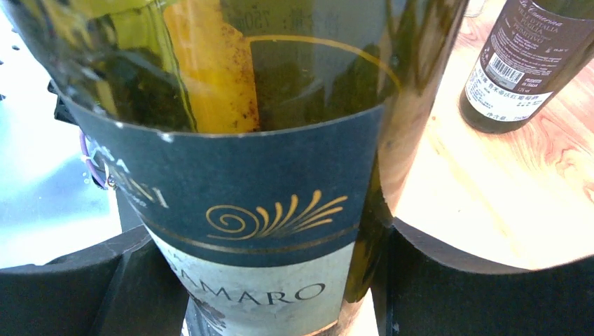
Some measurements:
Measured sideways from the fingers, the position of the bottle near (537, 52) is 18 centimeters right.
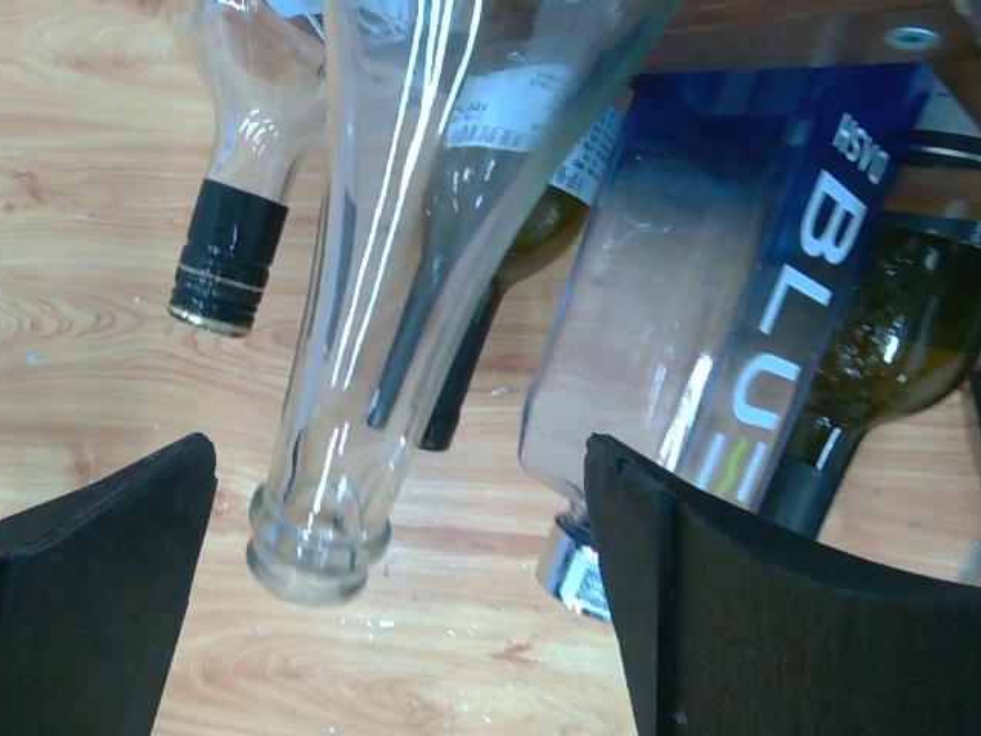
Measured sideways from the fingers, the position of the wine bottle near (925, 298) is 18 centimeters right.
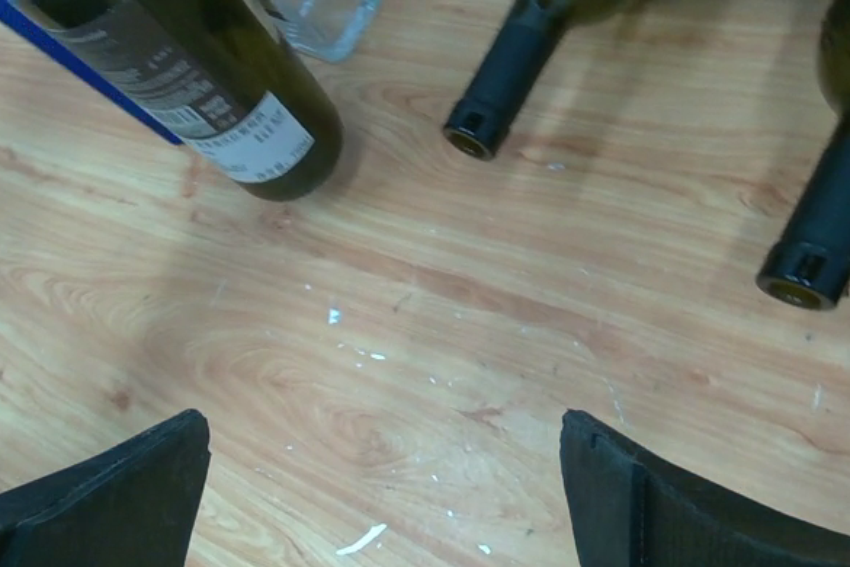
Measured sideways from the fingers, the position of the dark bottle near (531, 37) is 6 centimeters right.
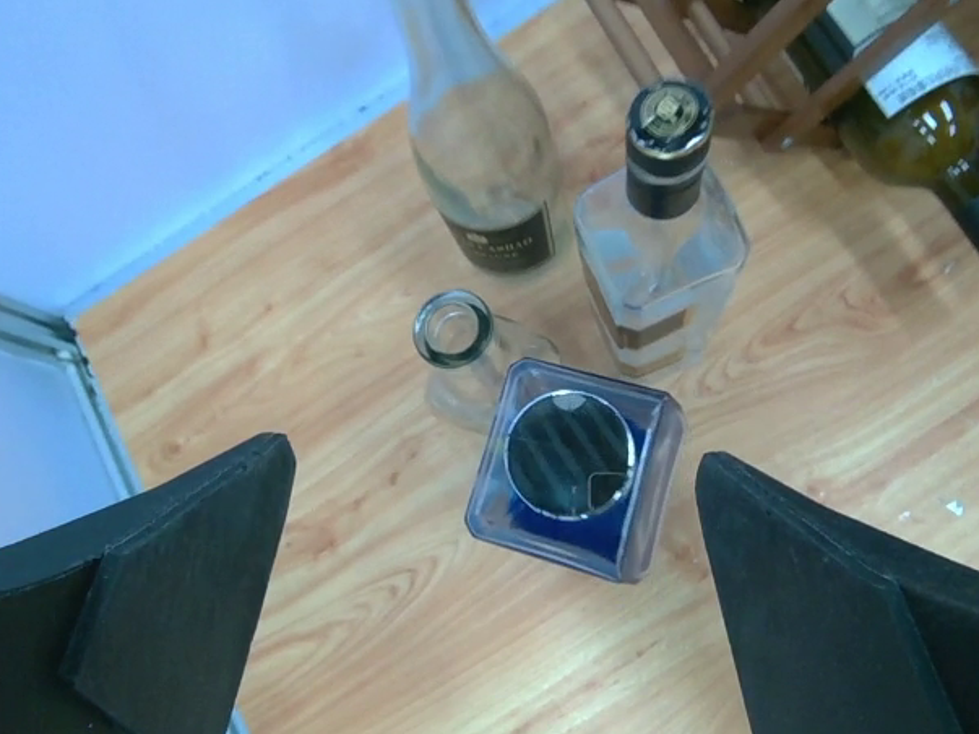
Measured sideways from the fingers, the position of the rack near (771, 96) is 16 centimeters right.
